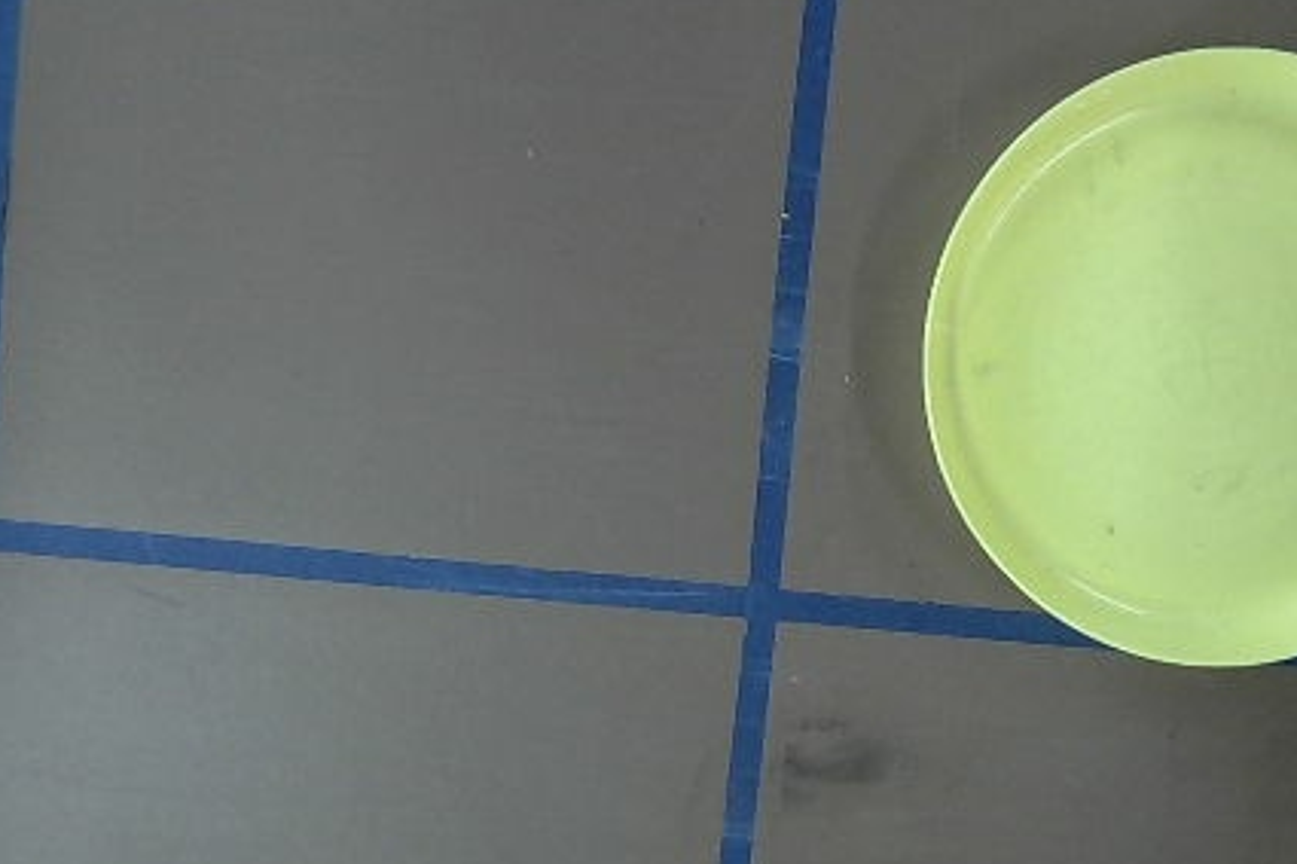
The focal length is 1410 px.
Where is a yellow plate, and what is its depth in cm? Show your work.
Pixel: (1228, 343)
Opposite edges: (1225, 50), (1225, 664)
Span in the image = 664 − 50 = 614 px
Physical span ≈ 18.6 cm
Depth = focal length × physical span / span in the image = 1410 × 18.6 / 614 = 42.7 cm
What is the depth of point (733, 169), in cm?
43.1
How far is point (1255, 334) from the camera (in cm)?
43.9
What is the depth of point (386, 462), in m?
0.43
